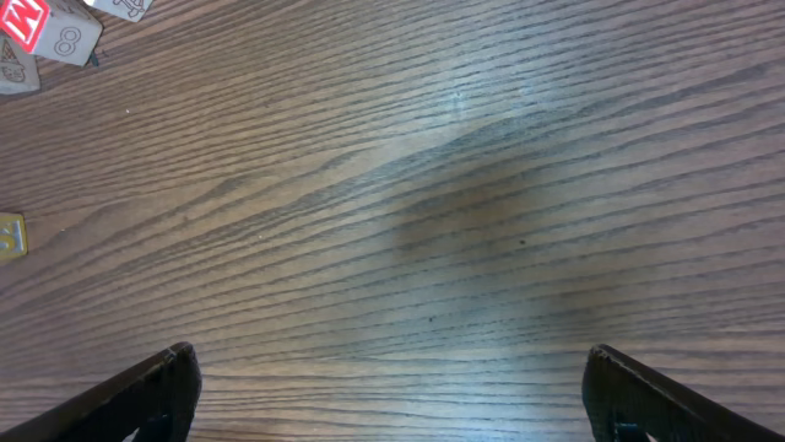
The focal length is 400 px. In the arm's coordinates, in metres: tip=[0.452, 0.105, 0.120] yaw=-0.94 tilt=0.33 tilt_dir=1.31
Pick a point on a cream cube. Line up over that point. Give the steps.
Cream cube: at (20, 73)
Where the gripper would land: (438, 245)
Error right in the picture ≈ -0.274 m
Error up in the picture ≈ 0.098 m
Picture right, in the arm's axes = (cos(yaw), sin(yaw)) = (cos(-0.94), sin(-0.94)) = (0.590, -0.808)
Picture up, in the arm's axes = (-sin(yaw), cos(yaw)) = (0.808, 0.590)
Move = error right * picture right + error up * picture up = -0.274 * (0.590, -0.808) + 0.098 * (0.808, 0.590) = (-0.082, 0.279) m
New position = tip + move = (0.452, 0.105) + (-0.082, 0.279) = (0.370, 0.384) m
Distance to move = sqrt((-0.082)^2 + 0.279^2) = 0.291 m
Already lined up (within 0.02 m)? 0.291 >= 0.02, so no
